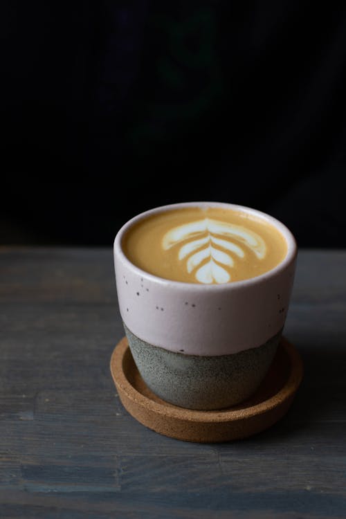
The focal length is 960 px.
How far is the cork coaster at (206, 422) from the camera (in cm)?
46.1
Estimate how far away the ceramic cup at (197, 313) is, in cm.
44.1
